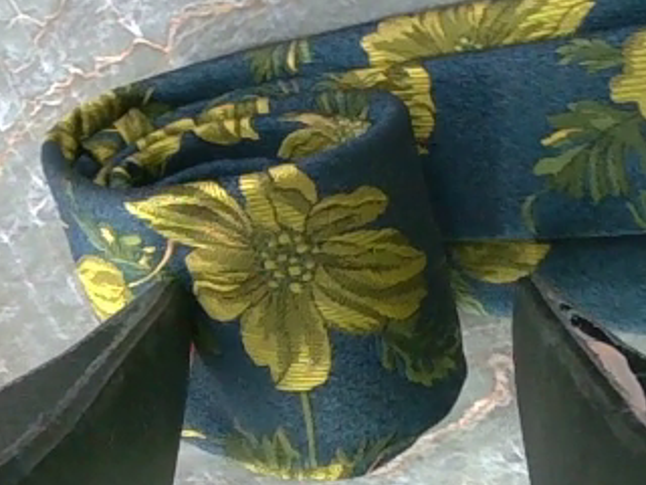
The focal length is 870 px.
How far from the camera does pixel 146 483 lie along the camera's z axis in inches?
4.71

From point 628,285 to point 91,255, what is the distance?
0.297 ft

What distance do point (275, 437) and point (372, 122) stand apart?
54mm

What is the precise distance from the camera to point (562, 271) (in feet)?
0.497

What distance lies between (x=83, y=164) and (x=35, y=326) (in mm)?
120

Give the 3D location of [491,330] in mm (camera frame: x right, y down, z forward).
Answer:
(33, 17, 172)

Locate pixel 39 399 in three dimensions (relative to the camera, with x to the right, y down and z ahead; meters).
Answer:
(-0.031, 0.017, 0.097)

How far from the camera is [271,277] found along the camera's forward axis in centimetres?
13.5

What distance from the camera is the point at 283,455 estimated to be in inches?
5.71

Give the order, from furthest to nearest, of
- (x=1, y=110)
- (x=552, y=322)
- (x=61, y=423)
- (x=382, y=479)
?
(x=1, y=110)
(x=382, y=479)
(x=552, y=322)
(x=61, y=423)

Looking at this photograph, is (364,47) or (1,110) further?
(1,110)

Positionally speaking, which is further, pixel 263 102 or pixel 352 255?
pixel 263 102

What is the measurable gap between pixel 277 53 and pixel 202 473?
12.7 centimetres

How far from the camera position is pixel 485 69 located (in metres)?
0.139

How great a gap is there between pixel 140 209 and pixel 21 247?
129 millimetres

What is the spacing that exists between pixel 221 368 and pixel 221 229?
2.4 cm

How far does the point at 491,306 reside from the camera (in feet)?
0.541

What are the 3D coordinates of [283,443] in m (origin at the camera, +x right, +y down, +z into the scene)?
(-0.006, 0.032, 0.144)

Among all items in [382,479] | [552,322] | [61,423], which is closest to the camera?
[61,423]

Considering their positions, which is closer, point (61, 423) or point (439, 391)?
point (61, 423)

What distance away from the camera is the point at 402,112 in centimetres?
14.3

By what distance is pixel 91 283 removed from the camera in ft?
0.508

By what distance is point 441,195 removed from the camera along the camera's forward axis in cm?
15.3
